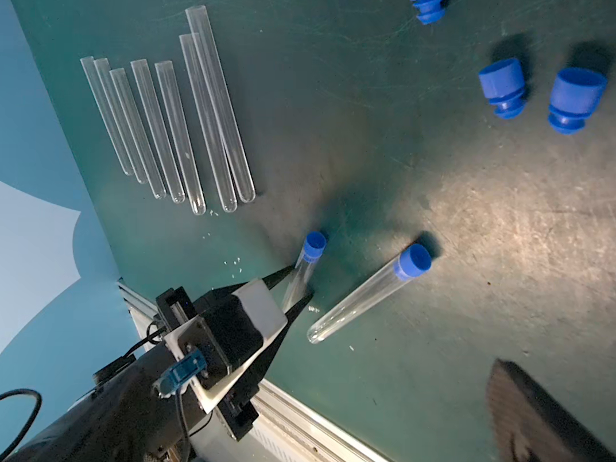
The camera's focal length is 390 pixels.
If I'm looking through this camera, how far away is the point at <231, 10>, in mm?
255mm or so.
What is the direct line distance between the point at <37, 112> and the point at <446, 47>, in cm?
Straight line: 79.5cm.
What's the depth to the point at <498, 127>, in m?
About 0.167m.
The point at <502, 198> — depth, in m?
0.181m, roughly.
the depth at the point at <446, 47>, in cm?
Roughly 16.6cm.
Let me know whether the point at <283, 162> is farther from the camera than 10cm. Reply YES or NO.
YES
